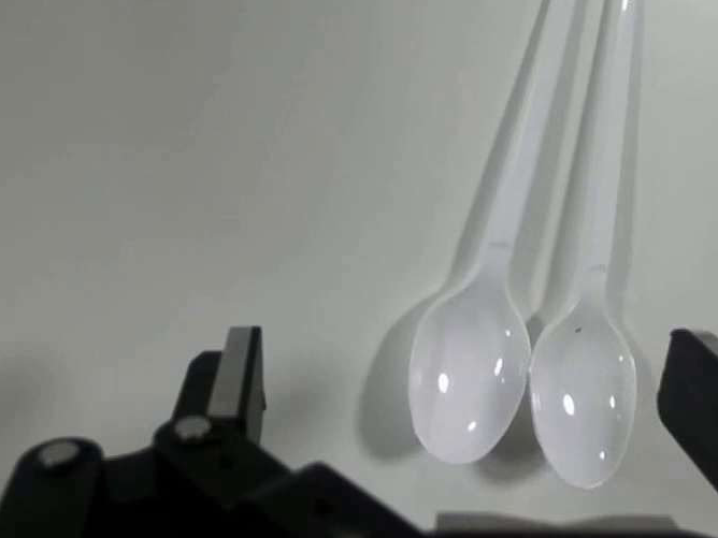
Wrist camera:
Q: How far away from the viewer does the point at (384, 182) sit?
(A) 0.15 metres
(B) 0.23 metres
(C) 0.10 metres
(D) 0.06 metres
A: (B)
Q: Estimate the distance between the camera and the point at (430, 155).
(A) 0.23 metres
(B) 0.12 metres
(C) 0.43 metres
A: (A)
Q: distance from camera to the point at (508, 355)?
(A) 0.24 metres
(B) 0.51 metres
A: (A)
